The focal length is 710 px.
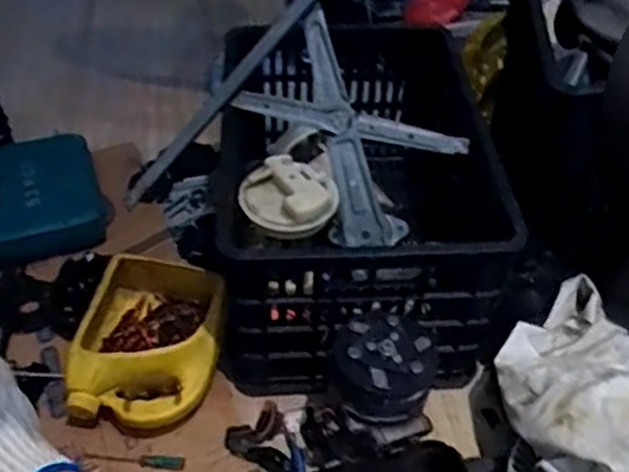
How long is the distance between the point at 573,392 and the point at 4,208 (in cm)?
82.0

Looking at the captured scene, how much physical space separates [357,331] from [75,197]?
493 millimetres

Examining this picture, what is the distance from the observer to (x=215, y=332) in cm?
90.6

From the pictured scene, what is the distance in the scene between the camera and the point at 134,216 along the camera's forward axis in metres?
1.162

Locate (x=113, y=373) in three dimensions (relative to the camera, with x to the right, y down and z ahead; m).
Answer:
(-0.237, 0.162, 0.839)

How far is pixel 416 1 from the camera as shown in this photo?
152.3 centimetres

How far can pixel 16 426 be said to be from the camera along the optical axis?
14.17 inches

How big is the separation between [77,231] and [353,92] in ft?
1.649

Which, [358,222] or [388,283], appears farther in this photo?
[358,222]

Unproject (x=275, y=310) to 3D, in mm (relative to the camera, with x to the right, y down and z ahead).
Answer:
(-49, 92, 889)

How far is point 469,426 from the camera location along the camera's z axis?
3.088 ft

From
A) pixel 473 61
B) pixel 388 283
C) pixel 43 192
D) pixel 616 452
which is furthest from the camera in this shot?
pixel 473 61

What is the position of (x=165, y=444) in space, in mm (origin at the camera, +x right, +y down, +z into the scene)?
(-184, 258, 881)

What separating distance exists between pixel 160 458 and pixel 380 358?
310 millimetres

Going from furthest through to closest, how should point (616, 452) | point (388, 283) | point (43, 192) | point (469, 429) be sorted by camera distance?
point (43, 192), point (469, 429), point (388, 283), point (616, 452)

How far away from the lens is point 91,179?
3.532 ft

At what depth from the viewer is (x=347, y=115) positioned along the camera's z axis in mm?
940

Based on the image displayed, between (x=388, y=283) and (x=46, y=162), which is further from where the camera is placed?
(x=46, y=162)

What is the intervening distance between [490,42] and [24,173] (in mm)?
854

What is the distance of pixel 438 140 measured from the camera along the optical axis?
941 mm

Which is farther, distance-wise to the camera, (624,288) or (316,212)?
(624,288)

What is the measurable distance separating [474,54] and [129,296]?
30.87 inches

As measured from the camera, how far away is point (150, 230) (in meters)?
1.192
